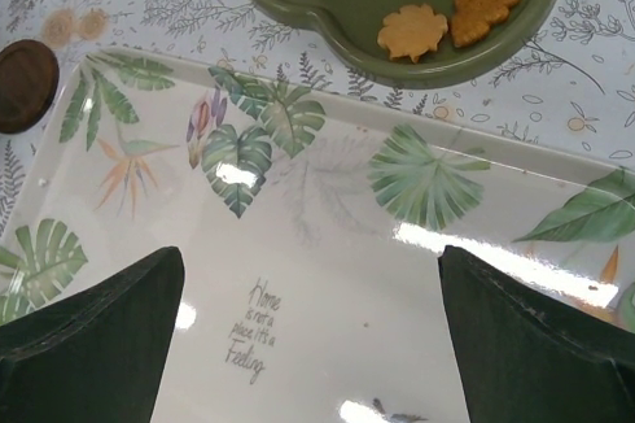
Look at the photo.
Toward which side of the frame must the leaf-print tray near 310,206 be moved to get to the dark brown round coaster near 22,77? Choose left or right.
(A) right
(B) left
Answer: B
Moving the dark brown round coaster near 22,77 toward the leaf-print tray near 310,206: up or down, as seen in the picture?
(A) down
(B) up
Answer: A
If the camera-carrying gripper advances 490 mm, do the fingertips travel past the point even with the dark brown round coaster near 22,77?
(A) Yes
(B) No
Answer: A
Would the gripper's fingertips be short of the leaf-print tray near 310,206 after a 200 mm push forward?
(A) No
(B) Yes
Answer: A
